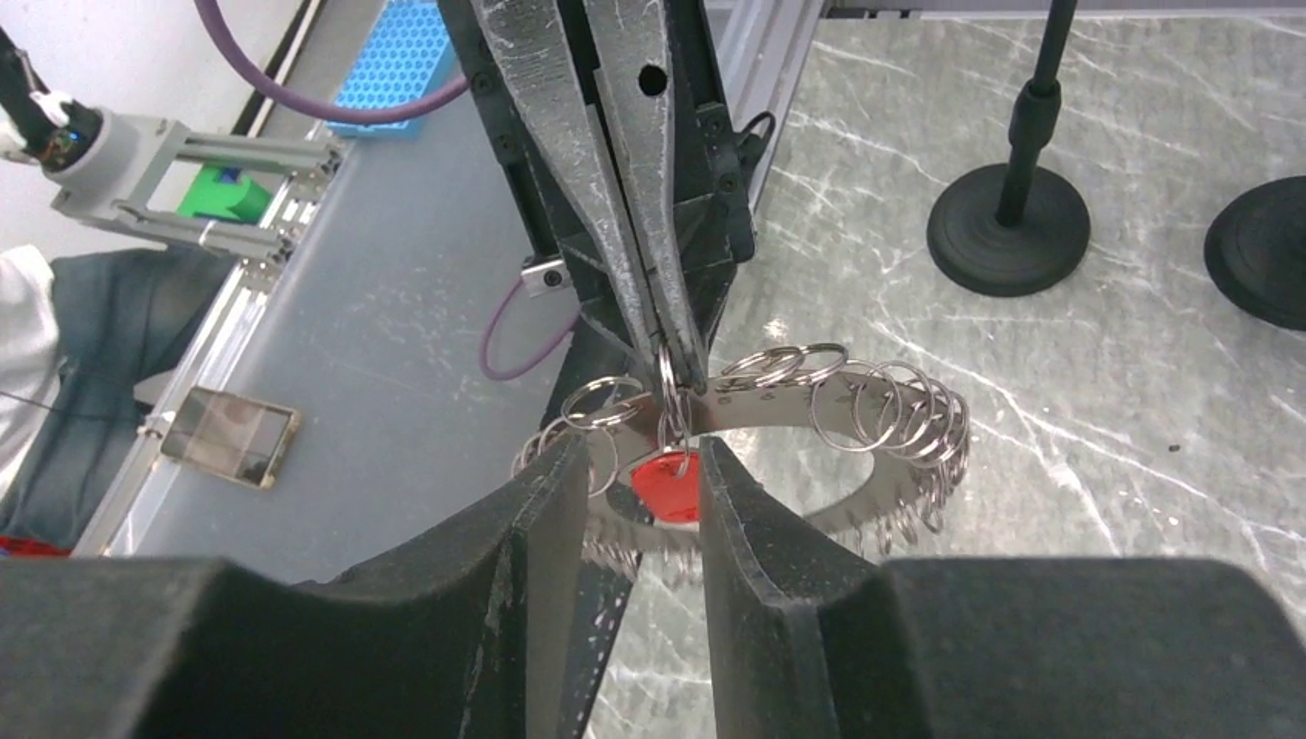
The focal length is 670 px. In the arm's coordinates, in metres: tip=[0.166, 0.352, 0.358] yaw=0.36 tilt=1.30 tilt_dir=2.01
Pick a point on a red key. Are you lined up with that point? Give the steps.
Red key: pixel (667, 474)
Spot straight below the gripper: (672, 478)
Gap right in the image ≈ -0.002 m
Gap up in the image ≈ 0.002 m
Image right, in the arm's axes = (cos(yaw), sin(yaw)) = (cos(0.36), sin(0.36)) = (0.936, 0.352)
Image up, in the arm's axes = (-sin(yaw), cos(yaw)) = (-0.352, 0.936)
Move = gap right * image right + gap up * image up = -0.002 * (0.936, 0.352) + 0.002 * (-0.352, 0.936) = (-0.003, 0.001) m
New position = tip + move = (0.166, 0.352) + (-0.003, 0.001) = (0.163, 0.353) m
Length of the move = sqrt((-0.003)^2 + 0.001^2) = 0.003 m
Lined up (within 0.02 m)? 0.003 < 0.02, so yes
